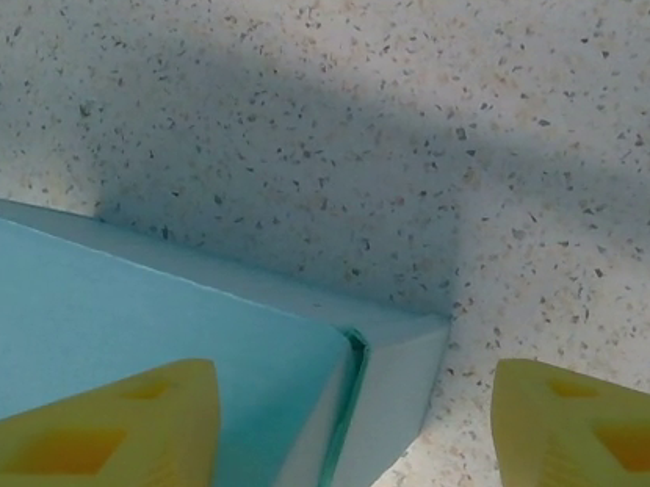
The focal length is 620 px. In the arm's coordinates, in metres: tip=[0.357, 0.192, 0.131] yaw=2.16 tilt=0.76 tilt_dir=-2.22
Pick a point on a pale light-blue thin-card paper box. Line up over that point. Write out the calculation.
Pale light-blue thin-card paper box: pixel (3, 307)
Spot straight below the gripper: (410, 367)
Error right in the image ≈ -0.078 m
Error up in the image ≈ 0.013 m
Image right, in the arm's axes = (cos(yaw), sin(yaw)) = (cos(2.16), sin(2.16)) = (-0.556, 0.831)
Image up, in the arm's axes = (-sin(yaw), cos(yaw)) = (-0.831, -0.556)
Move = error right × image right + error up × image up = -0.078 × (-0.556, 0.831) + 0.013 × (-0.831, -0.556) = (0.033, -0.072) m
Target = tip + move = (0.357, 0.192) + (0.033, -0.072) = (0.390, 0.120) m
Distance to move = √(0.033² + (-0.072)²) = 0.079 m
Lined up already (within 0.02 m)? 0.079 ≥ 0.02, so no
